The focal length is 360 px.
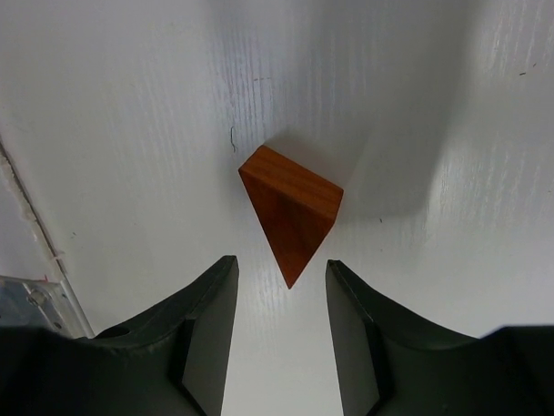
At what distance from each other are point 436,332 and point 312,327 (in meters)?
0.138

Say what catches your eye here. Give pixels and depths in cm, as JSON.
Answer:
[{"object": "reddish wedge", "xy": [292, 208], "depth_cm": 13.6}]

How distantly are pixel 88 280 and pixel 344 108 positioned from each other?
0.204 metres

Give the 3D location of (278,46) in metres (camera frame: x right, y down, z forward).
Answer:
(0.001, -0.061, 0.136)

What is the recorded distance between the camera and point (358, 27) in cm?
12.5

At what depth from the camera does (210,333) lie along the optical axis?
0.094m

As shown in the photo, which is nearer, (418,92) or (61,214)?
(418,92)

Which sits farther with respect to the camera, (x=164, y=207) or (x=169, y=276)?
(x=169, y=276)

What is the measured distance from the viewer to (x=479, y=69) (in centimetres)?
12.1

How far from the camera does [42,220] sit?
0.225 metres

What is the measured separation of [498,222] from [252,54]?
120mm

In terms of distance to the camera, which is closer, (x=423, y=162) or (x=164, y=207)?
(x=423, y=162)

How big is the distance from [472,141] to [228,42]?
0.100m

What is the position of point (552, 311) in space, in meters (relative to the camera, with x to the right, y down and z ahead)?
(0.124, 0.047, 0.156)

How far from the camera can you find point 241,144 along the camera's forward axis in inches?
6.29

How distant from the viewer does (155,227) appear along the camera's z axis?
199 millimetres

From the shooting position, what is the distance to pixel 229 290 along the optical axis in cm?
12.5

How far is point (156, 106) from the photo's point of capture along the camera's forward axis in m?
0.163
